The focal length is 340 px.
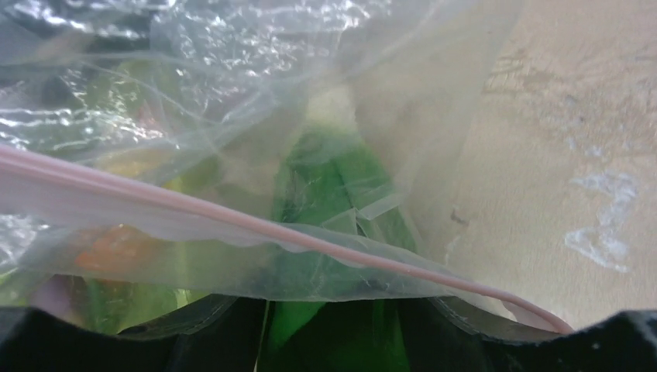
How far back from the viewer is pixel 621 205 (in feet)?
0.637

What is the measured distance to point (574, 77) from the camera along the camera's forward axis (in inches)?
9.17

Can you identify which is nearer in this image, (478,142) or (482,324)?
(482,324)

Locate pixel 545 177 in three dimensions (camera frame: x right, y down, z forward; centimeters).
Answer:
(13.7, -0.9, 21.6)

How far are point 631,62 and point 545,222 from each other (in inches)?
4.97

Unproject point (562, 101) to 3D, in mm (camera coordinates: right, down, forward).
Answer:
(158, -61, 230)

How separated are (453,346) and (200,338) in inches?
2.06

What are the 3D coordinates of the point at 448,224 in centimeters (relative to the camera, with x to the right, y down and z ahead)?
(7.8, 2.3, 22.9)

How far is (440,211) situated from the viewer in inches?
9.23

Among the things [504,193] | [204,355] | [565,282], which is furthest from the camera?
[504,193]

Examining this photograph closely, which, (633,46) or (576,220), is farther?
(633,46)

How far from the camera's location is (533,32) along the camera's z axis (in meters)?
0.259

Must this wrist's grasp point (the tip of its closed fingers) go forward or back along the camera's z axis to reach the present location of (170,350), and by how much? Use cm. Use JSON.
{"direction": "back", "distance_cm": 8.9}

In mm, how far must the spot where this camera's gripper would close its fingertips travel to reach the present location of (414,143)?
148

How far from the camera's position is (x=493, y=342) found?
0.063 meters

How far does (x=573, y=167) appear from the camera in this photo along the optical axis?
0.211 metres

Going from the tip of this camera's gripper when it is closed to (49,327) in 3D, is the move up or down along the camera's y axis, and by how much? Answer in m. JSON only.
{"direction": "up", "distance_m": 0.021}

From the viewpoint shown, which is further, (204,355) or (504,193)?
(504,193)

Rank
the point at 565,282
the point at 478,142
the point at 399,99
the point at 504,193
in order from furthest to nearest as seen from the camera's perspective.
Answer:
the point at 399,99 → the point at 478,142 → the point at 504,193 → the point at 565,282

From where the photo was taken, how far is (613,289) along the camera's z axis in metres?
0.181

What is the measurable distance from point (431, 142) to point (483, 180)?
4.8 centimetres

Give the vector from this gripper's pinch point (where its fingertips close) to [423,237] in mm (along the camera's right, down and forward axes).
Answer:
(64, -3, 86)

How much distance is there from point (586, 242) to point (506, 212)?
4.5 centimetres

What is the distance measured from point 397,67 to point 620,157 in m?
0.167

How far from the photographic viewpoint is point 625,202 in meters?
0.194

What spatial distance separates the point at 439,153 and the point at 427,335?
18.2cm

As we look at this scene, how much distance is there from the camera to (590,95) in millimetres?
224
